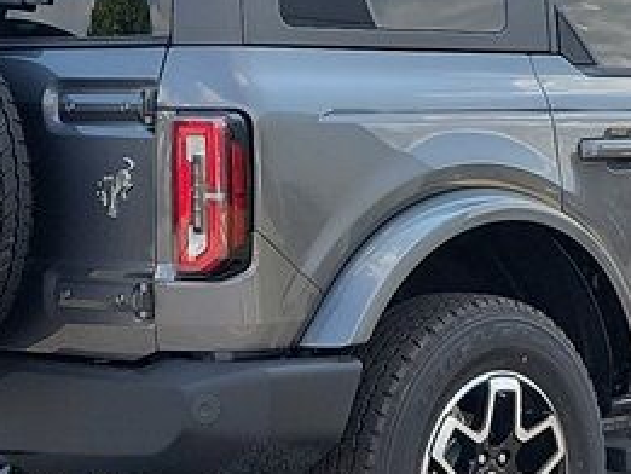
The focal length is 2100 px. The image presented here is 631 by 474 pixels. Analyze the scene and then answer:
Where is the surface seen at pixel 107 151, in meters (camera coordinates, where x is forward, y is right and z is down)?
(4.47, -0.44, -0.18)

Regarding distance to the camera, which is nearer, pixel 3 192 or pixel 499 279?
pixel 3 192

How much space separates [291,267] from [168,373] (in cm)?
34

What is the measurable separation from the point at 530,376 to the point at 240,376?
818mm

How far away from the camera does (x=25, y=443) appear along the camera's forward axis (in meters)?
4.51

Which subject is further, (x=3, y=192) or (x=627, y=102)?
(x=627, y=102)

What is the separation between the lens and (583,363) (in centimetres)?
512

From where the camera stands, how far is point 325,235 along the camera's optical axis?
449 centimetres

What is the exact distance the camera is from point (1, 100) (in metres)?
4.44

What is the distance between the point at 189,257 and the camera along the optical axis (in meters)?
4.38

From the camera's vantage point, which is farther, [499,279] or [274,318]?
[499,279]

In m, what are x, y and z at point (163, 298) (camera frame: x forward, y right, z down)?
(4.40, -0.32, 0.13)

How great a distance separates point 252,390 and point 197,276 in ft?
0.87

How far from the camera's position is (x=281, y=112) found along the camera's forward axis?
14.5 feet

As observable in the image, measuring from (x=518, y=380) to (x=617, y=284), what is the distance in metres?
0.44

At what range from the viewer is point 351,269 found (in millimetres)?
4537

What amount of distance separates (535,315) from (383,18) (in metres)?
0.78

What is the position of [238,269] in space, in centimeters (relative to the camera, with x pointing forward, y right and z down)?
(439, -16, 7)

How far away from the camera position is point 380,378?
4585mm

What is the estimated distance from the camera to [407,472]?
456 cm

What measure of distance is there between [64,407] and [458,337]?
0.88m
